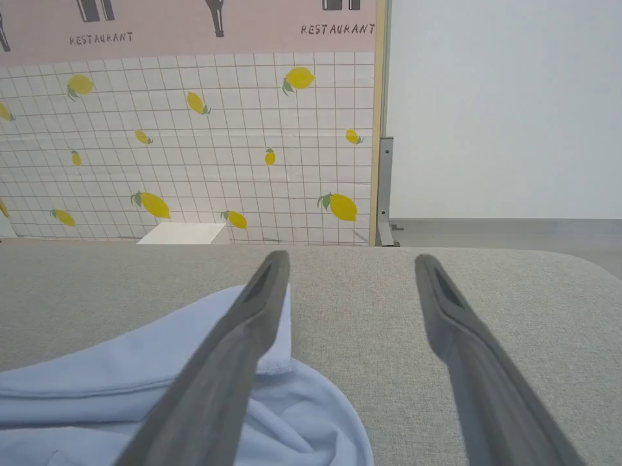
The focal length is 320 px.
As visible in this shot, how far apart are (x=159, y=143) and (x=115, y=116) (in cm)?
13.1

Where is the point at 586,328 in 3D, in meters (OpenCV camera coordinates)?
(0.288, 0.100, 0.304)

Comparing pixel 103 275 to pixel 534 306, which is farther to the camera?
pixel 103 275

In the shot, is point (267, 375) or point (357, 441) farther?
point (267, 375)

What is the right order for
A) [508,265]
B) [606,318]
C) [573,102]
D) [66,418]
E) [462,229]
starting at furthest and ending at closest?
[462,229]
[573,102]
[508,265]
[606,318]
[66,418]

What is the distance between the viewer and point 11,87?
90.3 cm

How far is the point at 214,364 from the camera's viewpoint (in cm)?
6.9

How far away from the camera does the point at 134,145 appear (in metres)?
0.95

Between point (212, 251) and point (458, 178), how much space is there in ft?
2.94

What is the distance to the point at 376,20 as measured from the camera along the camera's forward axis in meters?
0.71

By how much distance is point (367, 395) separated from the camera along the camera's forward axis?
0.835 ft

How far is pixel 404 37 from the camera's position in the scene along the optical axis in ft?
2.88

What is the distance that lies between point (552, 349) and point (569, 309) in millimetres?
81

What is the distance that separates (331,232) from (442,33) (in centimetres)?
65.4

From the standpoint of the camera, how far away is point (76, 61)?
2.784 ft

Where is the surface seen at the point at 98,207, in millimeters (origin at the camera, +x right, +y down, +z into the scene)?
(-677, -82, 1073)

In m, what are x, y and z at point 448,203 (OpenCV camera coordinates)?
(0.494, -0.106, 1.106)

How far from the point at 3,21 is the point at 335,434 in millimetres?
1203

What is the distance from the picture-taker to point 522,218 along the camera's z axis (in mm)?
1099

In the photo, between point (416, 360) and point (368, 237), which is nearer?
point (416, 360)

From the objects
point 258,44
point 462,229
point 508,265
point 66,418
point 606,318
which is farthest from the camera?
point 462,229

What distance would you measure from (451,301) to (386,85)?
1.00m

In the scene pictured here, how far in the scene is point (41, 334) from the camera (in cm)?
33.9
